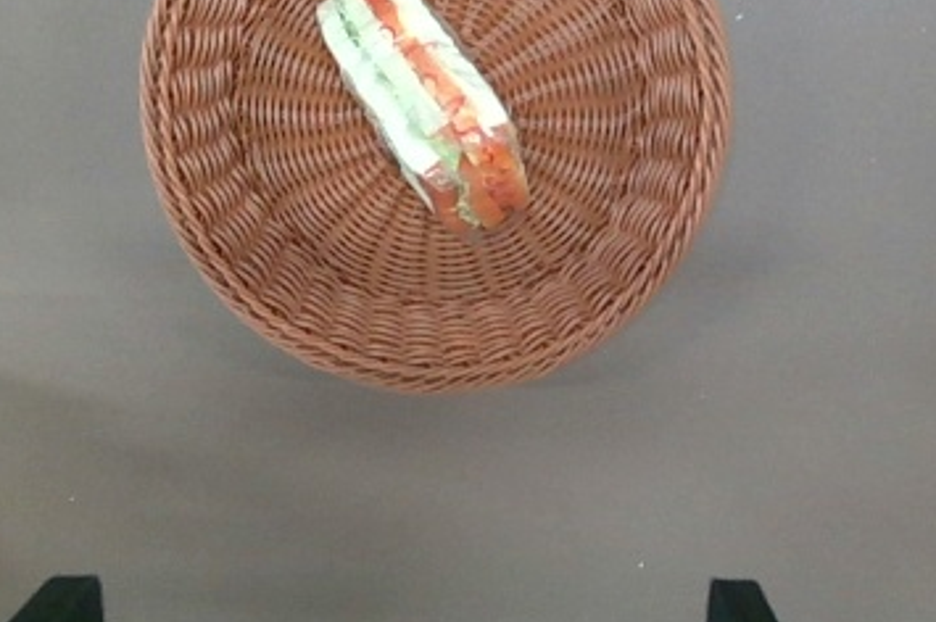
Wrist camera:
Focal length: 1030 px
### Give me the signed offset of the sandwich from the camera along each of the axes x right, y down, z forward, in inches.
(-1.2, -3.0, 17.7)

